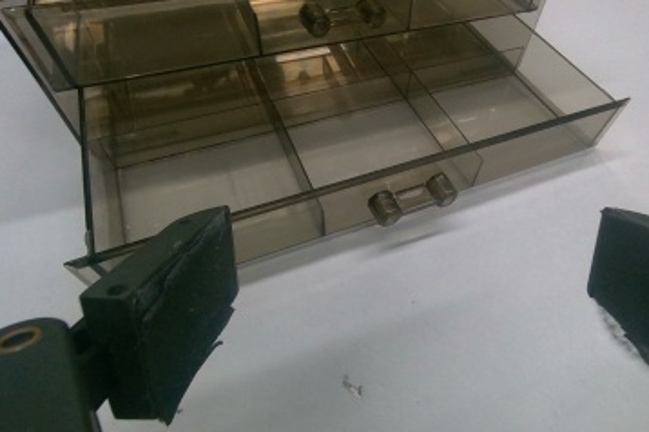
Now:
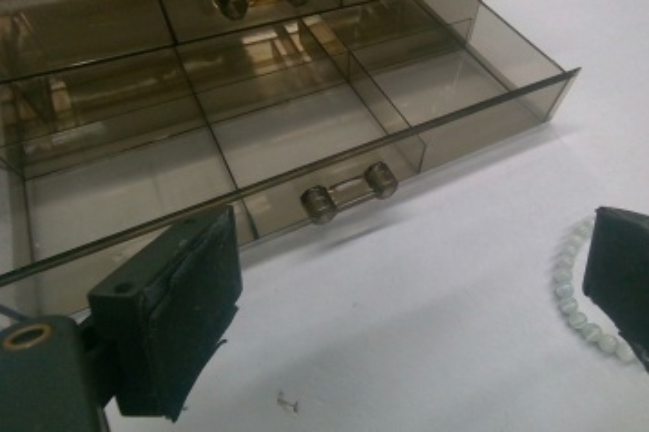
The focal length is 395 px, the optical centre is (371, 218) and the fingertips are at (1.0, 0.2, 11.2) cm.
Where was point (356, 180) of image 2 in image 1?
[419, 188]
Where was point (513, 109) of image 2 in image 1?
[561, 134]
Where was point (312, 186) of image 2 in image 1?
[381, 190]
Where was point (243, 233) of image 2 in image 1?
[313, 229]
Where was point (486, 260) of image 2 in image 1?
[536, 270]
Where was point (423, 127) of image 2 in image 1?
[481, 144]
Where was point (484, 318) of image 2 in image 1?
[534, 323]
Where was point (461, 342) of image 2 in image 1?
[512, 343]
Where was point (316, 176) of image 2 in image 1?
[382, 182]
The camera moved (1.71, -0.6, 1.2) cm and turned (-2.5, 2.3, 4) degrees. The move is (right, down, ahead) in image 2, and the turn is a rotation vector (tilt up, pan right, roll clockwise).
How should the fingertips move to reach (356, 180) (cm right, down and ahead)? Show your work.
In image 1: (419, 188)
Lens distortion: small
Corrected for the turn = (419, 188) rotated by (2.5, -2.3, -4) degrees = (400, 168)
Shift in x = 400 - 356 = 44 px
Pixels from centre = 400 - 371 = 29 px
Depth = (focal length · move right - pixels from centre · move ahead) / shift = (395 · 1.71 - 29 · 1.2) / 44 = (675.45 - 34.8) / 44 = 640.65 / 44 = 14.6 cm
Right of the camera = (x - centre x) · depth / focal length = (356 - 371) · 14.6 / 395 = -0.6 cm
Down from the camera = (y - centre y) · depth / focal length = (180 - 218) · 14.6 / 395 = -1.4 cm
From the fingertips = (right, down, depth) - fingertips = (-0.6, -1.4, 14.6) - (1.0, 0.2, 11.2) = (-1.6, -1.6, 3.4) cm
Would the fingertips close on that exact spot? no
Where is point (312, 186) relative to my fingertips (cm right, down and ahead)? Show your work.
In image 1: (381, 190)
Lens distortion: small
Corrected for the turn = (381, 190) rotated by (2.5, -2.3, -4) degrees = (363, 173)
Shift in x = 363 - 312 = 51 px
Pixels from centre = 363 - 371 = -8 px
Depth = (focal length · move right - pixels from centre · move ahead) / shift = (395 · 1.71 - (-8) · 1.2) / 51 = (675.45 - (-9.6)) / 51 = 685.05 / 51 = 13.4 cm
Right of the camera = (x - centre x) · depth / focal length = (312 - 371) · 13.4 / 395 = -2.0 cm
Down from the camera = (y - centre y) · depth / focal length = (186 - 218) · 13.4 / 395 = -1.1 cm
From the fingertips = (right, down, depth) - fingertips = (-2.0, -1.1, 13.4) - (1.0, 0.2, 11.2) = (-3.0, -1.3, 2.2) cm
Would the fingertips close on that exact spot? no
